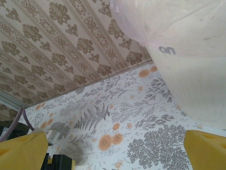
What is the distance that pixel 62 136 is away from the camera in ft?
1.686

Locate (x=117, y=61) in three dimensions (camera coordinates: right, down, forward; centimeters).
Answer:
(1.2, -9.6, 56.6)

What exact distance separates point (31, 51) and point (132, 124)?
493 millimetres

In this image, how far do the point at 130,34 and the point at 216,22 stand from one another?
106mm

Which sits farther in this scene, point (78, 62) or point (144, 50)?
point (78, 62)

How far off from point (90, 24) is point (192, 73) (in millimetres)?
383

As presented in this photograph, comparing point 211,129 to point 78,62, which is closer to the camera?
point 211,129

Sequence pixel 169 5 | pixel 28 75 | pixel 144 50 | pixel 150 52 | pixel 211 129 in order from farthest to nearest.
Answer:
pixel 28 75, pixel 144 50, pixel 211 129, pixel 150 52, pixel 169 5

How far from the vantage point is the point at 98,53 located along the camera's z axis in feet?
1.781

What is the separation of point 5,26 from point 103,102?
0.443m

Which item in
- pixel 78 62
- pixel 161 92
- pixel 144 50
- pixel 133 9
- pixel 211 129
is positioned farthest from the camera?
pixel 78 62

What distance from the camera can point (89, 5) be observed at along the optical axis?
41.5 cm

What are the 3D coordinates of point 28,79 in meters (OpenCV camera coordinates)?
(-0.430, -0.025, 0.692)

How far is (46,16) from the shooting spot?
0.447 m

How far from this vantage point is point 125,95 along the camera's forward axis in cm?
47.8

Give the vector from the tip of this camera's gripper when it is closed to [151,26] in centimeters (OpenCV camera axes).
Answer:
(4.0, -9.9, 5.6)

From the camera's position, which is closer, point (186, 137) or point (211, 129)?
point (186, 137)

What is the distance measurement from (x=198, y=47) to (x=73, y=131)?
18.87 inches

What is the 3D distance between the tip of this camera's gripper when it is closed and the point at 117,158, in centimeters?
30.4

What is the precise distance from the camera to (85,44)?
51.8cm

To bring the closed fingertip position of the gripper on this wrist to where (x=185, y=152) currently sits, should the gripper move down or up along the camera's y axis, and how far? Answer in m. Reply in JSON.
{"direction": "down", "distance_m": 0.107}

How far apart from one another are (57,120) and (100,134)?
26.5 cm

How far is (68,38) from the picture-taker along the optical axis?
0.503 m

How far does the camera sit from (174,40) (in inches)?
5.74

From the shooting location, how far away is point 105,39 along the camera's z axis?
0.496 metres

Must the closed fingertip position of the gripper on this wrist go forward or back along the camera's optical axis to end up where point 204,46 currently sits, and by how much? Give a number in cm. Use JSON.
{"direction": "forward", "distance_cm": 4.0}

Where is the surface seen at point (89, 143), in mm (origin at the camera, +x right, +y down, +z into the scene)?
(-76, 184, 429)
